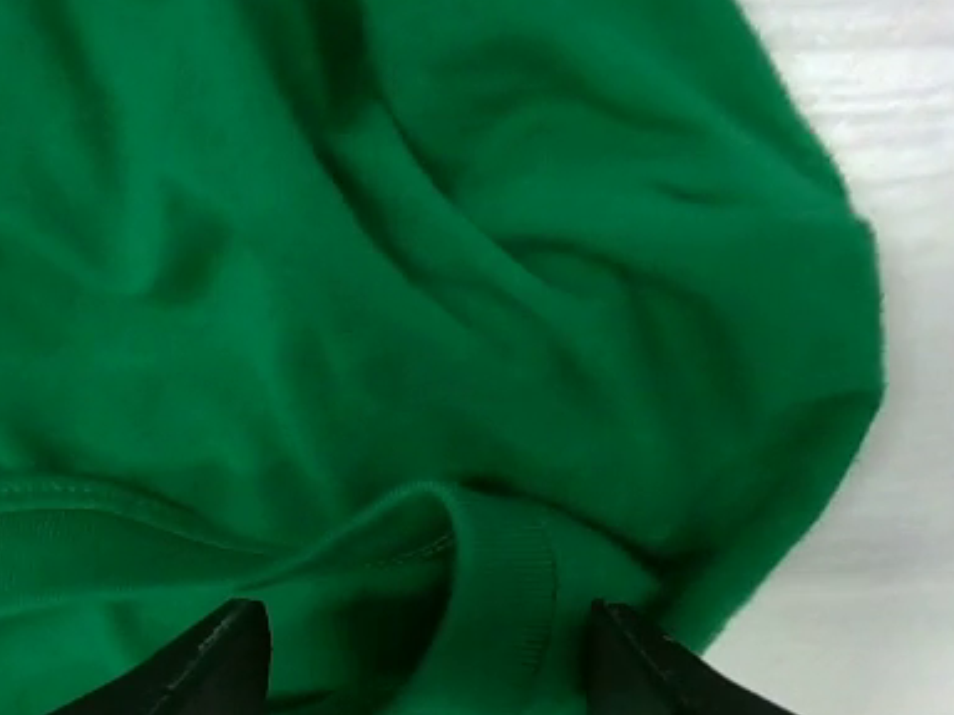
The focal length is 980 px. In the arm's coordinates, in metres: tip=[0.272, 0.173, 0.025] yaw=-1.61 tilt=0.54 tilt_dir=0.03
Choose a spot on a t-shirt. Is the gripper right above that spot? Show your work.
T-shirt: at (137, 222)
Spot straight below the gripper: (430, 569)
Error right in the picture ~ -0.047 m
Error up in the picture ~ 0.058 m
Picture right, in the arm's axes = (cos(yaw), sin(yaw)) = (cos(-1.61), sin(-1.61)) = (-0.039, -0.999)
Picture up, in the arm's axes = (-sin(yaw), cos(yaw)) = (0.999, -0.039)
Move = error right * picture right + error up * picture up = -0.047 * (-0.039, -0.999) + 0.058 * (0.999, -0.039) = (0.060, 0.045) m
New position = tip + move = (0.272, 0.173) + (0.060, 0.045) = (0.332, 0.218) m
Length of the move = sqrt(0.060**2 + 0.045**2) = 0.075 m
Lined up (within 0.02 m)? 0.075 >= 0.02, so no
